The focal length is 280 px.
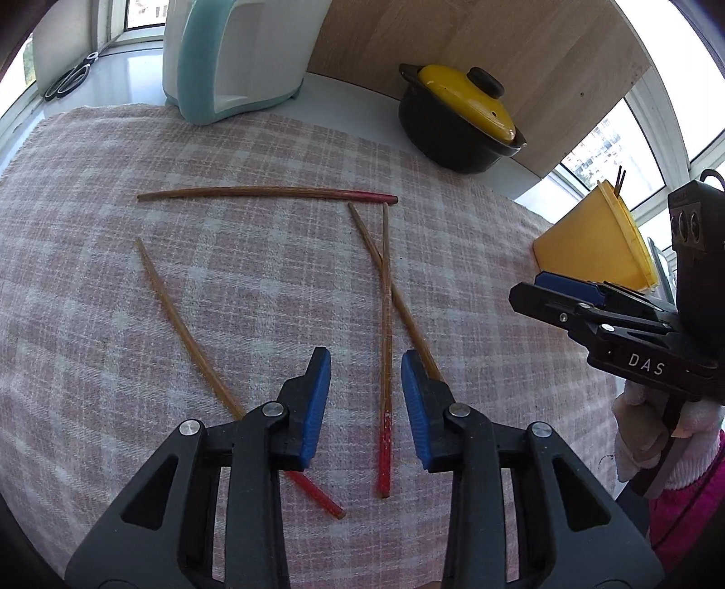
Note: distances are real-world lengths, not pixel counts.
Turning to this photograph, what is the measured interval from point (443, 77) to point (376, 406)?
332mm

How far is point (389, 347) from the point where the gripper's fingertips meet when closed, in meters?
0.06

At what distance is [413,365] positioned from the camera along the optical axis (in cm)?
10.4

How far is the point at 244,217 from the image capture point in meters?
0.18

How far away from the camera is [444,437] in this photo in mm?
68

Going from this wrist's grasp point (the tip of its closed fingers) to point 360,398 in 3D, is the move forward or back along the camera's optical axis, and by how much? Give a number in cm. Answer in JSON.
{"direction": "forward", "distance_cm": 3.6}

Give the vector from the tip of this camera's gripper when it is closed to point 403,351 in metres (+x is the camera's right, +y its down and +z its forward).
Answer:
(0.028, 0.010, 0.061)

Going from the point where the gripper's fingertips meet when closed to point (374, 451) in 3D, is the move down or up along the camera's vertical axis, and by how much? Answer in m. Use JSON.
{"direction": "down", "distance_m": 0.069}

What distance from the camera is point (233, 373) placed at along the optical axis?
0.470 ft

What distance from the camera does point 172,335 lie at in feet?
0.45

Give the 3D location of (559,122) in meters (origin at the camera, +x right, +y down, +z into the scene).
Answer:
(0.360, -0.302, 0.350)

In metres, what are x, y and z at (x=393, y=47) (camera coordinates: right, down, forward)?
(0.041, -0.329, 0.277)

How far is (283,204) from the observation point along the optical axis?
20.0 centimetres

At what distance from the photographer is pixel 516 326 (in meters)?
0.25

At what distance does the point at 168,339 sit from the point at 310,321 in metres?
0.09

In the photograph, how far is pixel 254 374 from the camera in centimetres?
14.8

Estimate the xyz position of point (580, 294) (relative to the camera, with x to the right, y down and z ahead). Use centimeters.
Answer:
(15.9, 0.5, 16.0)

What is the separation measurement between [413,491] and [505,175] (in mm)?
446

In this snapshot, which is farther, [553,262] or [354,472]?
[553,262]

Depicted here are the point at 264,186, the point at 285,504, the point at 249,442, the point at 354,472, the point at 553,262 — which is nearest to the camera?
the point at 249,442

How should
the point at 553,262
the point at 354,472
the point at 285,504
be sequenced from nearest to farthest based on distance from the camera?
the point at 285,504
the point at 354,472
the point at 553,262

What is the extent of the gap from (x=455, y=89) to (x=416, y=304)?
0.780ft

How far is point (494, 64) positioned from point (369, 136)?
0.25 meters

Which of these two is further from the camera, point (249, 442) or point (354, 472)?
point (354, 472)

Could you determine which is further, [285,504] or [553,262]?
[553,262]

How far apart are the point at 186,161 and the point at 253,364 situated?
0.17 meters

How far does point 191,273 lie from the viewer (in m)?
0.15
